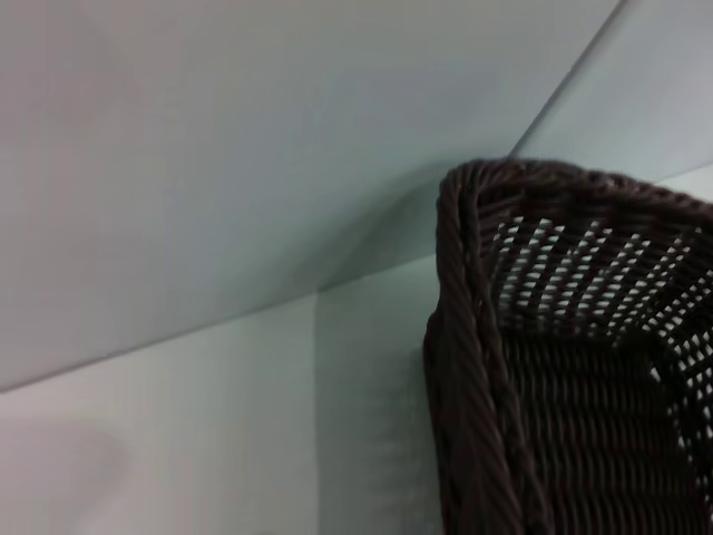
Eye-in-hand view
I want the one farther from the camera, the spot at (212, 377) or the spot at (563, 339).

the spot at (563, 339)

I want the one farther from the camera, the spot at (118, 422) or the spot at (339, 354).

the spot at (339, 354)

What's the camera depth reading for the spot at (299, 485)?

0.365 meters

